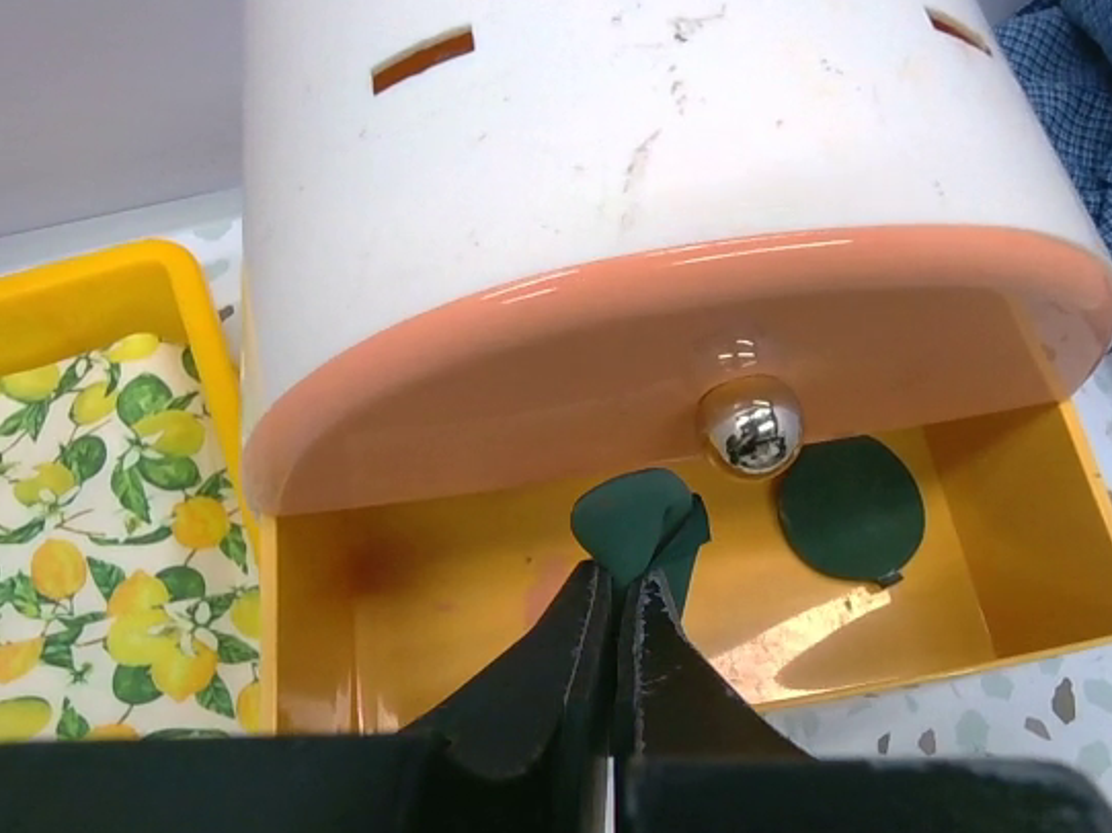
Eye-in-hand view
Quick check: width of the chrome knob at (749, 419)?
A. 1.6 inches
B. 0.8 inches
B. 0.8 inches
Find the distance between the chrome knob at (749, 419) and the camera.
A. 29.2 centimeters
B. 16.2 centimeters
B. 16.2 centimeters
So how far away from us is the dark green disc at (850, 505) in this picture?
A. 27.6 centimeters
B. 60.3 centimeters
A. 27.6 centimeters
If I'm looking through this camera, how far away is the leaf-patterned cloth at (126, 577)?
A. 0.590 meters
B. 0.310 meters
B. 0.310 meters
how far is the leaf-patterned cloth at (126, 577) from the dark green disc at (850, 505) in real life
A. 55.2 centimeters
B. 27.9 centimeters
B. 27.9 centimeters
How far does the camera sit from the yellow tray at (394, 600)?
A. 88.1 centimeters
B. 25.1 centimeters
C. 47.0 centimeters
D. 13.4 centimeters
B. 25.1 centimeters
